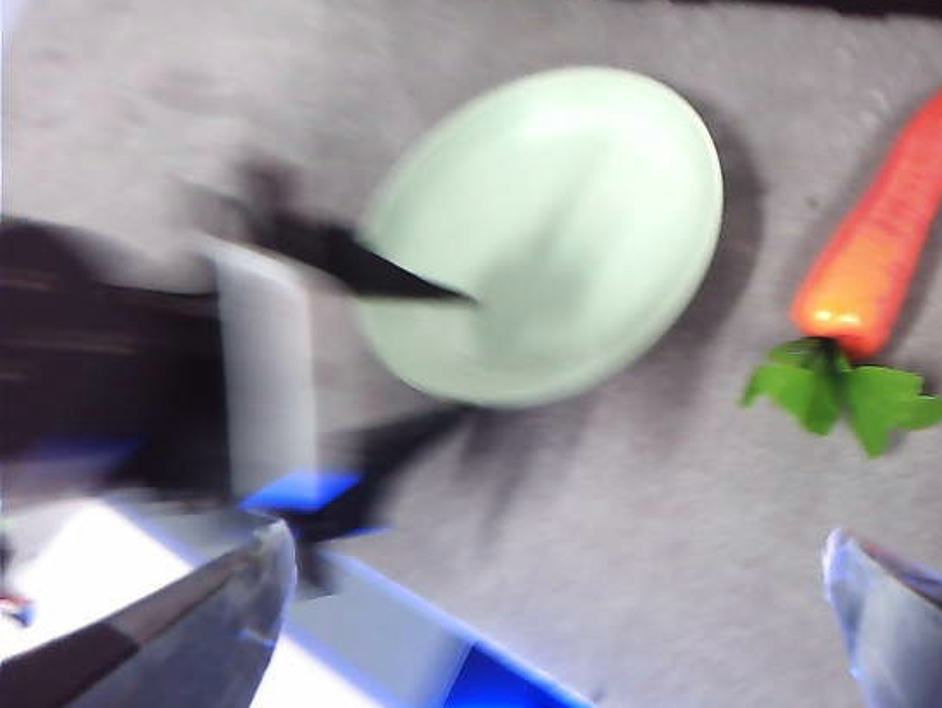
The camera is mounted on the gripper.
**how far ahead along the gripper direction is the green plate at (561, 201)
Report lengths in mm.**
~321 millimeters.

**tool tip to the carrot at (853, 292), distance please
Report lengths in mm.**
~228 millimeters.

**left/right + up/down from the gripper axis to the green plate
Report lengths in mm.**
Left: 1 millimeter; up: 21 millimeters.

